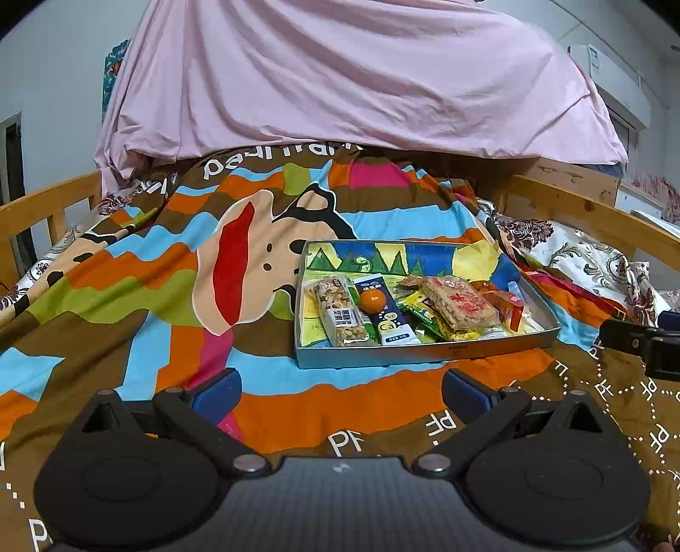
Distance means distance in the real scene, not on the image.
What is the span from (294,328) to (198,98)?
0.740 meters

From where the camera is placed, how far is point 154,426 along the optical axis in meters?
0.079

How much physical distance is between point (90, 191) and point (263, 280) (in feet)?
1.737

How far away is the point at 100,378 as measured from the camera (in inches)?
8.24

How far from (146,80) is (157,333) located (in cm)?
78.0

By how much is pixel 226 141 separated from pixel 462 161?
734 millimetres

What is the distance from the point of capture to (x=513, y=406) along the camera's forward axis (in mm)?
80

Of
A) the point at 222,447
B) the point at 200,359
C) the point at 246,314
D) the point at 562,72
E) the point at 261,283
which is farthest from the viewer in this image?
the point at 562,72

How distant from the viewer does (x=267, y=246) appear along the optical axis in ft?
1.614

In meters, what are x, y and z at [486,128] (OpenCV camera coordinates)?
(0.376, -0.433, 0.675)

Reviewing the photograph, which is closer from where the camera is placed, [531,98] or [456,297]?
[456,297]

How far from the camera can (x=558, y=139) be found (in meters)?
0.638

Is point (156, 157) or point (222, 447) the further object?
point (156, 157)

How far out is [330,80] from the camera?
667 millimetres

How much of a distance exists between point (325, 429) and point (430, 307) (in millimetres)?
222

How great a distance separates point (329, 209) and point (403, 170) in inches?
10.00

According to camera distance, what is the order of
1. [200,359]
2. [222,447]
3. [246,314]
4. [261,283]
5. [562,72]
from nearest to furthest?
[222,447] → [200,359] → [246,314] → [261,283] → [562,72]

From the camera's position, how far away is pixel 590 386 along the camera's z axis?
0.928 ft

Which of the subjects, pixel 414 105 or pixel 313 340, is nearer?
pixel 313 340

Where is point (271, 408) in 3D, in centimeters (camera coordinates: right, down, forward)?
(-6.5, 10.4, 26.9)

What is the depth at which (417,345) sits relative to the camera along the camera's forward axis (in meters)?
0.337

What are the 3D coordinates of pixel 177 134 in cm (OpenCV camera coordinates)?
(-44.8, -43.5, 68.8)

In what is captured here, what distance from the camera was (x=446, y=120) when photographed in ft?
2.195
